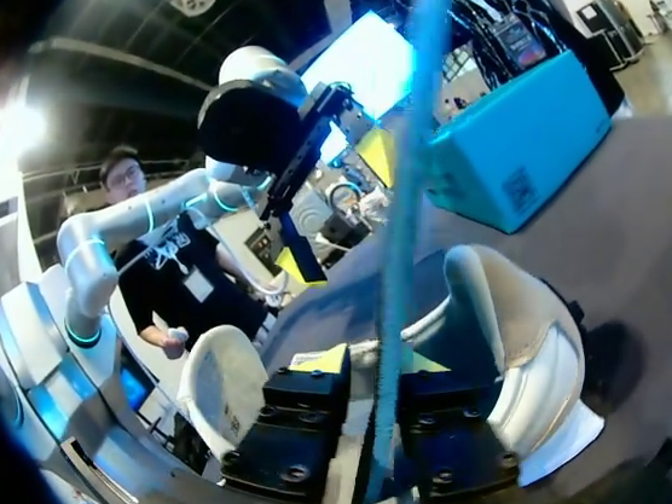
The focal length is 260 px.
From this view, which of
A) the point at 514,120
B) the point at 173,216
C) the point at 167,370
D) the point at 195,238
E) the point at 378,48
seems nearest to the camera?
the point at 514,120

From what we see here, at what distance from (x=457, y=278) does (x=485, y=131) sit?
0.742 ft

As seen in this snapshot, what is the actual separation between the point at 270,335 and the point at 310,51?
5993 mm

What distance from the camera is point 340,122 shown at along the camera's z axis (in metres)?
0.158

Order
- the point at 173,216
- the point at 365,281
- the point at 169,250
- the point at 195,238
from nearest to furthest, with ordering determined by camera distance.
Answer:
the point at 365,281, the point at 173,216, the point at 169,250, the point at 195,238

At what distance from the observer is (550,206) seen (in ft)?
0.723

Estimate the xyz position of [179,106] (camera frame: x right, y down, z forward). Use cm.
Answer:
(-338.2, -294.0, 392.2)

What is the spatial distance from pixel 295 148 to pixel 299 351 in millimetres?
407

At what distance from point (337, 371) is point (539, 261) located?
0.710ft

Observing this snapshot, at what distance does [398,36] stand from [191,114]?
5053mm

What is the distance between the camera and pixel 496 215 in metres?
0.263

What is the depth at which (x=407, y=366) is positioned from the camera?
0.089 m

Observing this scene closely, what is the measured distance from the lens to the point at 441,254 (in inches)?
14.21

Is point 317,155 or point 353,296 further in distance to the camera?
point 353,296

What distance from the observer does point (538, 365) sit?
5.2 centimetres

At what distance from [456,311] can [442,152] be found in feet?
0.826

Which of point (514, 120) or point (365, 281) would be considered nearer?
point (514, 120)

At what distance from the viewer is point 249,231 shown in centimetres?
522.4

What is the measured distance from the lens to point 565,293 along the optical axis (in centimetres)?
13.6

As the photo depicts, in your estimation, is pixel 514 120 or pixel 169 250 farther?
pixel 169 250

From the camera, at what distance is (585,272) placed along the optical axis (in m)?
0.127

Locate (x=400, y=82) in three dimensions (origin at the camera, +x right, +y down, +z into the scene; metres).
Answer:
(0.365, -1.061, 1.298)

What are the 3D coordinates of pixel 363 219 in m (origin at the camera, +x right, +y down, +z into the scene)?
(0.310, -0.376, 2.908)
